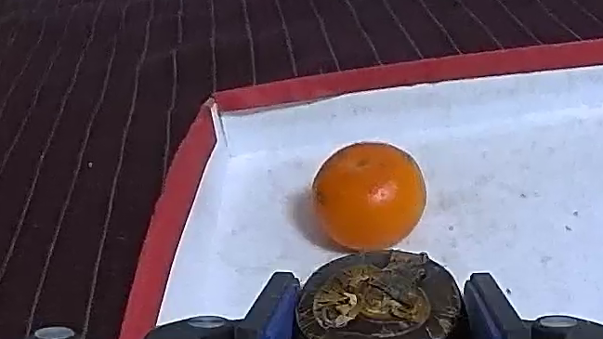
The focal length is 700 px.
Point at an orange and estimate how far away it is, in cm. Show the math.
Pixel: (370, 185)
Endpoints: (312, 196), (426, 196)
Size in pixels = 426 - 312 = 114 px
True size: about 4.2 cm
Distance = focal length * true size / size in pixels = 700 * 4.2 / 114 = 25.8 cm
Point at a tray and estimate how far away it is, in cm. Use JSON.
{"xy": [586, 172], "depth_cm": 29.0}
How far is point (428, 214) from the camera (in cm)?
27.9
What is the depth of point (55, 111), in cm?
39.7
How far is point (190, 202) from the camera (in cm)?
26.8
